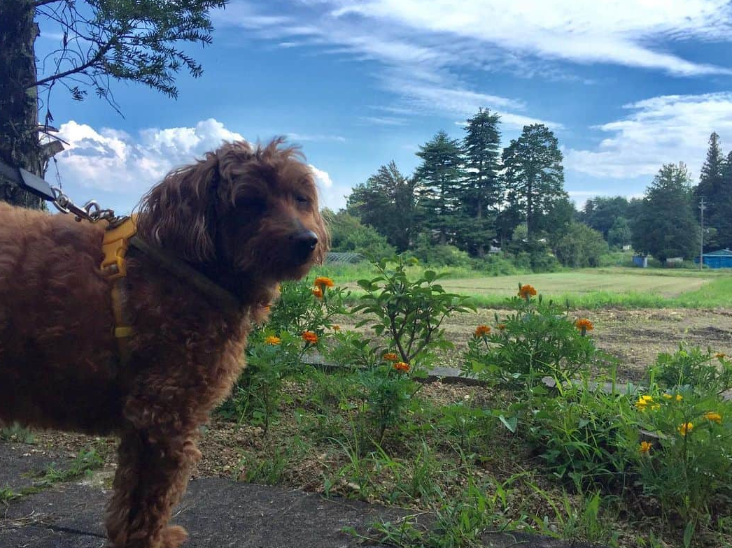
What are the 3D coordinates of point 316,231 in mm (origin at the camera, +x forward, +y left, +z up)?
(2223, 205, 176)

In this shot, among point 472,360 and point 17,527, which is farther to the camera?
point 472,360

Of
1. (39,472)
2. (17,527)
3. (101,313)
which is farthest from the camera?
(39,472)

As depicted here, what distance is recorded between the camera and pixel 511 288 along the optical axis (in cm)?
1510

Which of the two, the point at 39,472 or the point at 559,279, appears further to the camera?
the point at 559,279

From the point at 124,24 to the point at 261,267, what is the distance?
2953mm

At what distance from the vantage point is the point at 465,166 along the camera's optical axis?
33447 mm

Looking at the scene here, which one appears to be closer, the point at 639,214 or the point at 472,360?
the point at 472,360

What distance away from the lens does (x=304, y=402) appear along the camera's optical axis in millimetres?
3664

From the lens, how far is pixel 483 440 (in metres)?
2.96

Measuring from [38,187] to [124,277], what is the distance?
1037 millimetres

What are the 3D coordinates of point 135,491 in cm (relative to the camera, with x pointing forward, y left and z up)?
(188, 81, -77)

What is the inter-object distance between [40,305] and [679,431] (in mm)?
2614

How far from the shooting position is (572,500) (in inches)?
99.9

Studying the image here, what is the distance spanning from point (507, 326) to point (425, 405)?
30.3 inches

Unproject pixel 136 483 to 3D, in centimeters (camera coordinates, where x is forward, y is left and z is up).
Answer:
(187, 80, -73)

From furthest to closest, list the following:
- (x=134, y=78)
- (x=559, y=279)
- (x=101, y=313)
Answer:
(x=559, y=279)
(x=134, y=78)
(x=101, y=313)

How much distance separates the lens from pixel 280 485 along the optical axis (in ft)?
8.64

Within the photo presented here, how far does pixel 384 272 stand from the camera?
11.9 ft

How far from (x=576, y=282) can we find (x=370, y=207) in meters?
18.3

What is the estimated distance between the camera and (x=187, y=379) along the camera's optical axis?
6.09 ft

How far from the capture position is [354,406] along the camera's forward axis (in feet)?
11.1

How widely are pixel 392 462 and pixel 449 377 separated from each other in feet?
5.45
